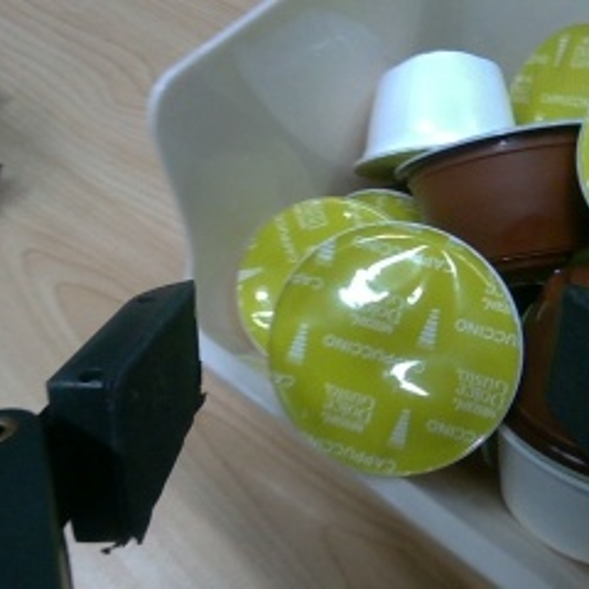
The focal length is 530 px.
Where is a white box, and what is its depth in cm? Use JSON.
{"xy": [258, 106], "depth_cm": 13.4}
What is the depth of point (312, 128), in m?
0.153
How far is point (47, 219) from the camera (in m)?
0.247
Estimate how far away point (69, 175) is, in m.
0.263
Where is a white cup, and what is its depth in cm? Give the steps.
Location: (442, 104)
Opposite edges: (368, 131), (501, 74)
Apparent size = √((501 − 368)² + (131 − 74)²) = 145 px
True size ≈ 4.0 cm
Depth = focal length × true size ÷ apparent size = 530 × 4.0 ÷ 145 = 14.6 cm
